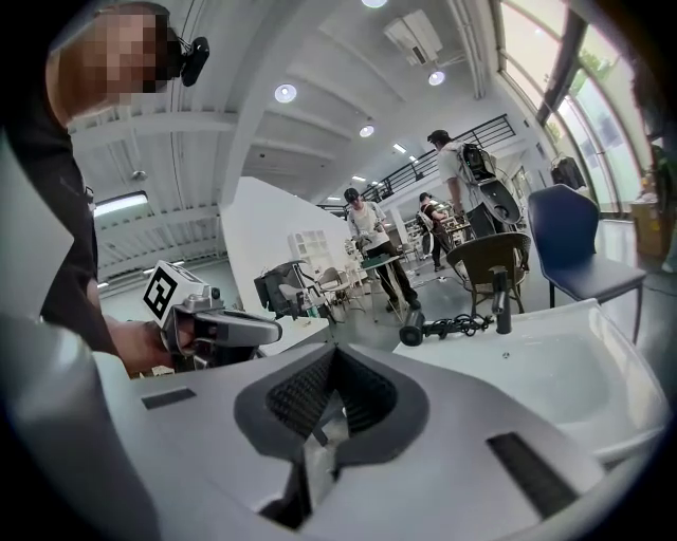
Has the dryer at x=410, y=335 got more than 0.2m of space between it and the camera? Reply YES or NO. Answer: YES
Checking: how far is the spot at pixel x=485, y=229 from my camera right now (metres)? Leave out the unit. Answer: 1.078
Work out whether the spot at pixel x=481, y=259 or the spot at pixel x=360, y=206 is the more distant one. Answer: spot at pixel x=360, y=206
